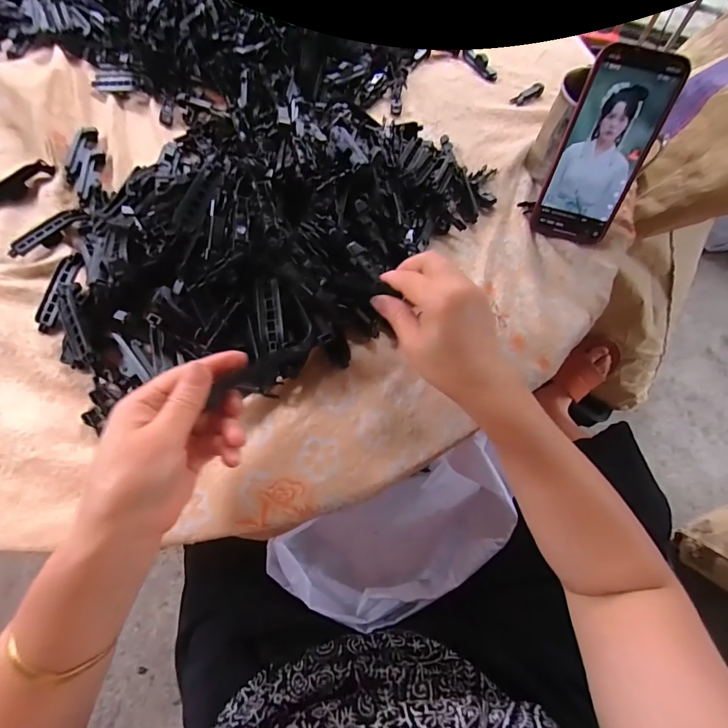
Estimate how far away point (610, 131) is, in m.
0.367
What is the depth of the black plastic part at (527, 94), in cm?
51.0
